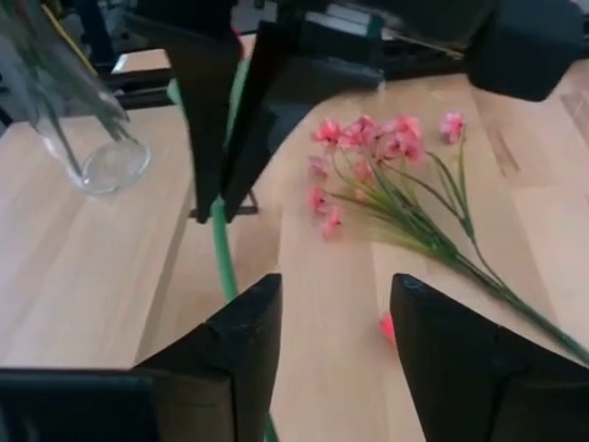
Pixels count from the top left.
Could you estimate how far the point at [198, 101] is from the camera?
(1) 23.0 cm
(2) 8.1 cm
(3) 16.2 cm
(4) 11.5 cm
4
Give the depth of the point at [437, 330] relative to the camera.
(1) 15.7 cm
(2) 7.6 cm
2
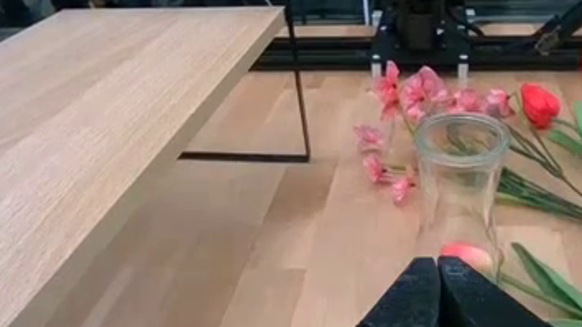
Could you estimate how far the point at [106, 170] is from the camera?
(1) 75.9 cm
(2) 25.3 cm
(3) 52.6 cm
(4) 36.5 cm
2
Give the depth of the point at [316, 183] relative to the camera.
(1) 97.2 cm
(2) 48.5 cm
2
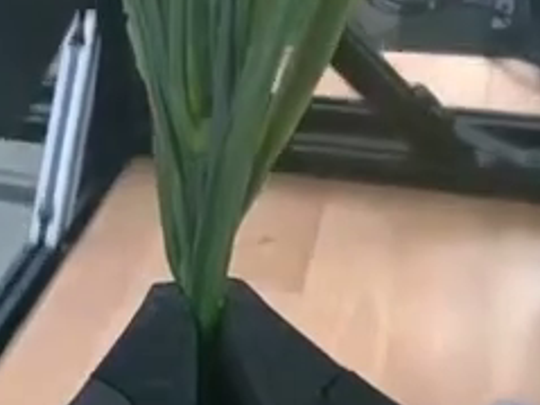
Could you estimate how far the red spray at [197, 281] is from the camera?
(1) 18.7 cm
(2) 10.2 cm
2
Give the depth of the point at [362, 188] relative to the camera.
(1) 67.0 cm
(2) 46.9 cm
2
